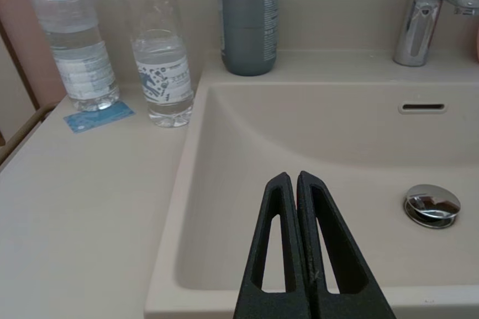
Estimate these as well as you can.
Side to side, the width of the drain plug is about 63 millimetres.
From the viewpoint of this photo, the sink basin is 490 millimetres away.
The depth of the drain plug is 448 millimetres.
